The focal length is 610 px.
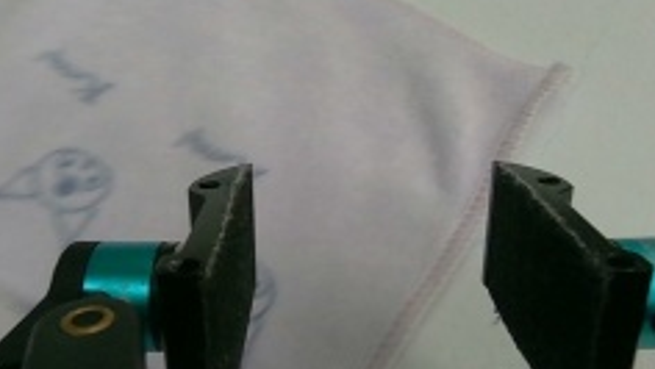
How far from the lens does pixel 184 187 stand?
0.513ft

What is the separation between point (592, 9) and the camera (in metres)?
0.195

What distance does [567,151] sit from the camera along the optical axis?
0.546 ft

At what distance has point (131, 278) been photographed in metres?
0.075

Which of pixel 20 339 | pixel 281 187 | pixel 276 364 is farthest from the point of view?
pixel 281 187

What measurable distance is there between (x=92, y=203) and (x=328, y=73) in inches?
2.97

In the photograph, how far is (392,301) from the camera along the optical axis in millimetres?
143

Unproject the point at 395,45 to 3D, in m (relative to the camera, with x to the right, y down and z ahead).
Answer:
(0.020, -0.042, 0.184)

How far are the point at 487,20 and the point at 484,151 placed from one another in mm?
50

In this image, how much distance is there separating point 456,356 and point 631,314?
68 mm

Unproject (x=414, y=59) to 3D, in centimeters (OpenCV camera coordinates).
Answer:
(2.6, -3.7, 18.1)

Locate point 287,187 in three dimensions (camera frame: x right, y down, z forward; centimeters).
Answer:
(-1.1, 0.1, 15.8)

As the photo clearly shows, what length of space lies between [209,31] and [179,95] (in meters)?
0.026

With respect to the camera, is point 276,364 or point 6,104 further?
point 6,104

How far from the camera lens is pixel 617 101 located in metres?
0.176

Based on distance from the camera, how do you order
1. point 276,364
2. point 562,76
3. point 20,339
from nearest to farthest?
point 20,339 < point 276,364 < point 562,76

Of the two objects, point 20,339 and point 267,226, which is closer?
point 20,339

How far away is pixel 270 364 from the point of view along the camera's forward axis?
13.4 centimetres

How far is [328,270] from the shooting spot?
5.76 inches

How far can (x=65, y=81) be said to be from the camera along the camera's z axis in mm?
174

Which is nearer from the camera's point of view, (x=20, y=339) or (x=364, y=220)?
(x=20, y=339)

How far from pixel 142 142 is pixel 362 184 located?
6.1 centimetres

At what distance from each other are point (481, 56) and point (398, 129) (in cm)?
3.8
